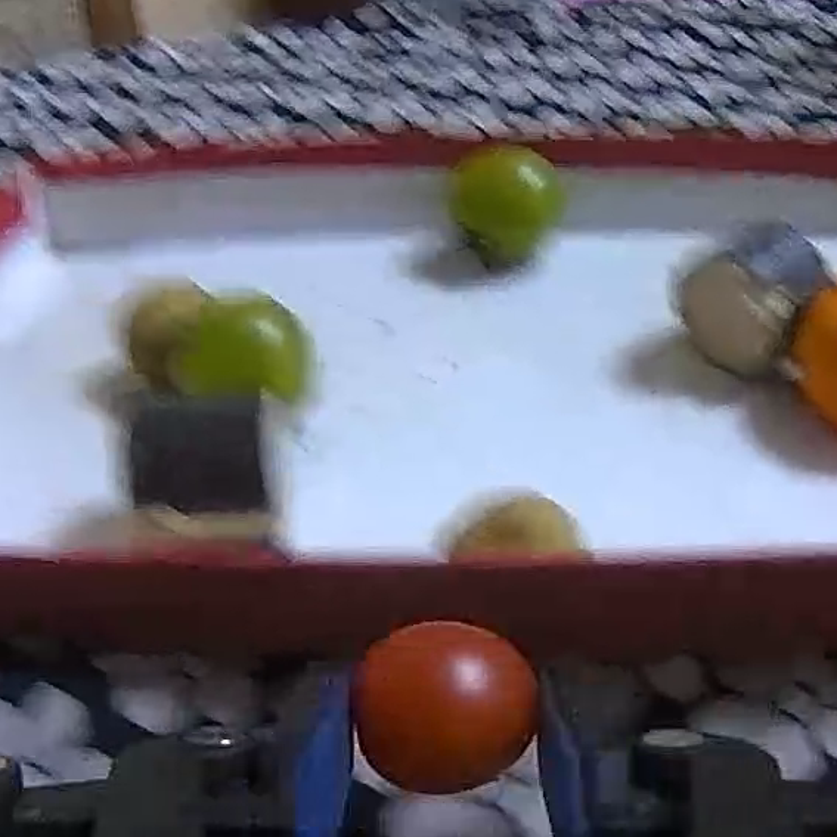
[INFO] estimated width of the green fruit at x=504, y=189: 0.035m
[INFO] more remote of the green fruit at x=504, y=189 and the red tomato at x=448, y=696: the green fruit
